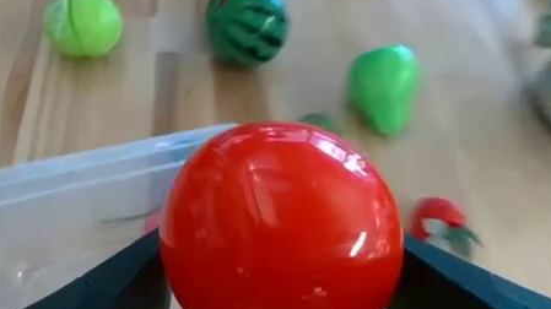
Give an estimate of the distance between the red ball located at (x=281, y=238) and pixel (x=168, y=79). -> 252 millimeters
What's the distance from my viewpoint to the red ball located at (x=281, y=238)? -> 72 millimeters
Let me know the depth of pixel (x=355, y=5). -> 385 millimeters
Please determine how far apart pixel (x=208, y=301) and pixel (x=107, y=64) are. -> 267 millimeters
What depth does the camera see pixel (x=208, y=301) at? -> 74 millimeters
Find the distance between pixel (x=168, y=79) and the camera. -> 299 millimeters
